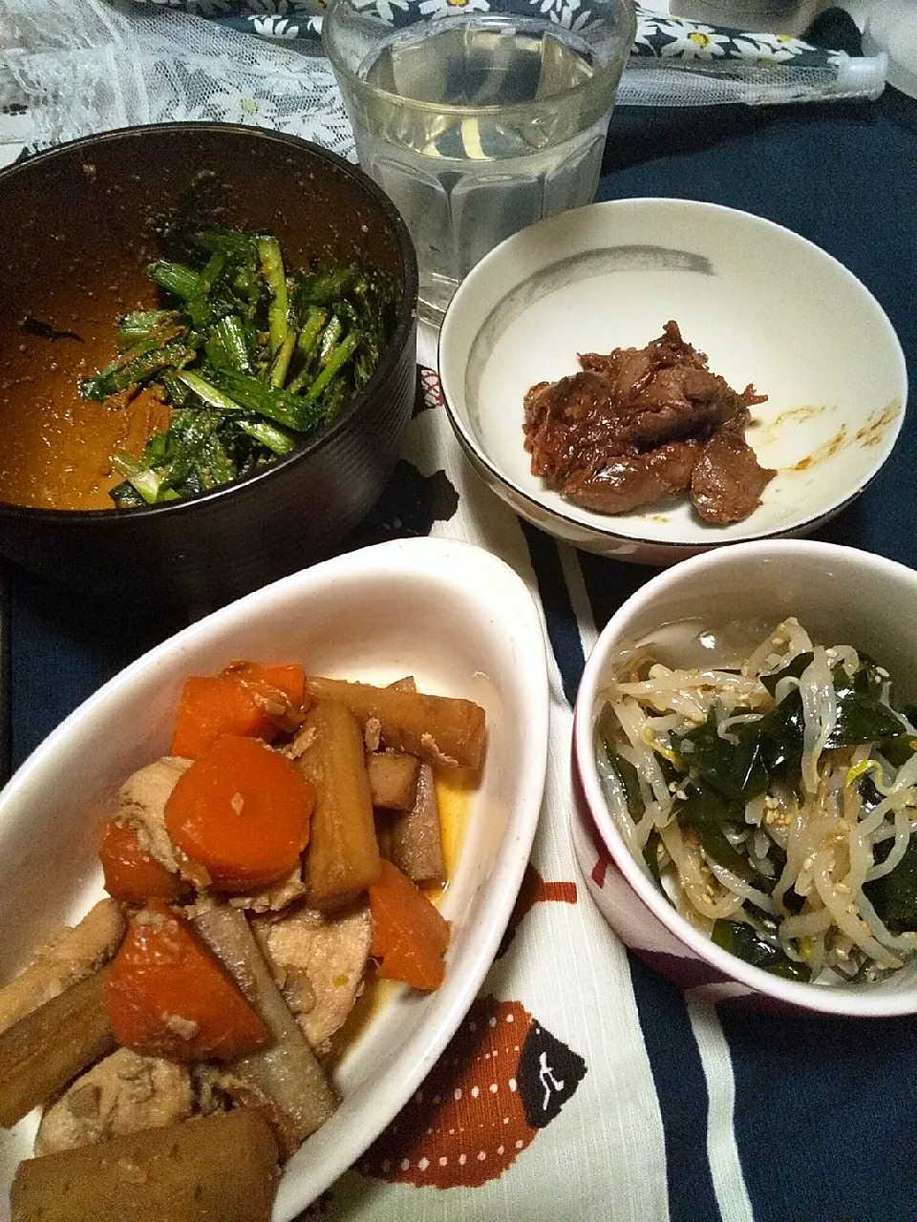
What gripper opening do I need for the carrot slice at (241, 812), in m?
0.035 m
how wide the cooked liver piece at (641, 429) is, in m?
0.054 m
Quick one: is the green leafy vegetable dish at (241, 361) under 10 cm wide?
Yes
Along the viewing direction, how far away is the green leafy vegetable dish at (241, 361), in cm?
35.9 cm
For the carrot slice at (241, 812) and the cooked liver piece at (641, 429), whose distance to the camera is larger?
The cooked liver piece
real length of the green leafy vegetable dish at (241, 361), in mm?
94 mm
